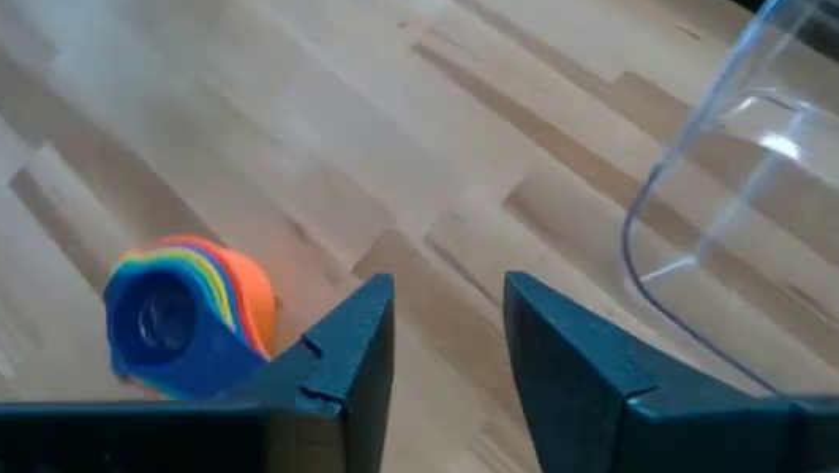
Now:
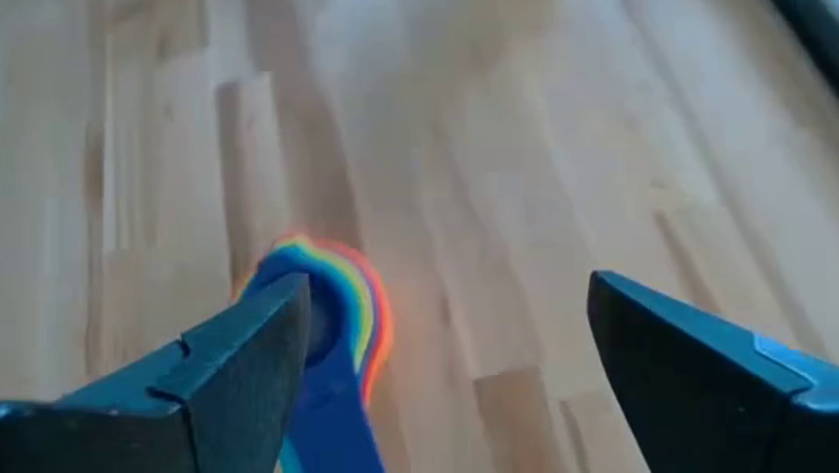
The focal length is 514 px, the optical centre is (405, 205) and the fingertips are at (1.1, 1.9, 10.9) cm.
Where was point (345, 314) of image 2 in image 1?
[190, 285]
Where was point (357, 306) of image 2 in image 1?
[200, 275]
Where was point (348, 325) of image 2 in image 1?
[199, 293]
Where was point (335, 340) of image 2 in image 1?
[198, 312]
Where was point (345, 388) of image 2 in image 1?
[226, 341]
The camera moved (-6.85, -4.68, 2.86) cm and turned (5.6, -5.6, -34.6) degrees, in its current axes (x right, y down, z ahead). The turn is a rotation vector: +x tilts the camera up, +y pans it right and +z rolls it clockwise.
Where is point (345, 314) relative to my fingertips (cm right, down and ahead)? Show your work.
Match in image 1: (190, 285)
Lens distortion: small
With the camera's turn undone = (190, 285) rotated by (-5.6, 5.6, 34.6) degrees = (221, 211)
Shift in x = 221 − 345 = -124 px
Pixels from centre = 221 − 405 = -184 px
Depth = (focal length × move right − pixels from centre × move ahead) ÷ shift = (514 × (-6.85) − (-184) × 2.86) ÷ (-124) = (-3520.9 − (-526.24)) ÷ (-124) = -2994.66 ÷ (-124) = 24.2 cm
Right of the camera = (x − centre x) × depth ÷ focal length = (345 − 405) × 24.2 ÷ 514 = -2.8 cm
Down from the camera = (y − centre y) × depth ÷ focal length = (314 − 205) × 24.2 ÷ 514 = 5.1 cm
Offset = (right, down, depth) − fingertips = (-2.8, 5.1, 24.2) − (1.1, 1.9, 10.9) = (-3.9, 3.2, 13.3) cm
Between the fingers? no
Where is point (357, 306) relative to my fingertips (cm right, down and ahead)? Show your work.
Match in image 1: (200, 275)
Lens distortion: small
With the camera's turn undone = (200, 275) rotated by (-5.6, 5.6, 34.6) degrees = (235, 209)
Shift in x = 235 − 357 = -122 px
Pixels from centre = 235 − 405 = -170 px
Depth = (focal length × move right − pixels from centre × move ahead) ÷ shift = (514 × (-6.85) − (-170) × 2.86) ÷ (-122) = (-3520.9 − (-486.2)) ÷ (-122) = -3034.7 ÷ (-122) = 24.9 cm
Right of the camera = (x − centre x) × depth ÷ focal length = (357 − 405) × 24.9 ÷ 514 = -2.3 cm
Down from the camera = (y − centre y) × depth ÷ focal length = (306 − 205) × 24.9 ÷ 514 = 4.9 cm
Offset = (right, down, depth) − fingertips = (-2.3, 4.9, 24.9) − (1.1, 1.9, 10.9) = (-3.4, 3.0, 14.0) cm
Between the fingers? no
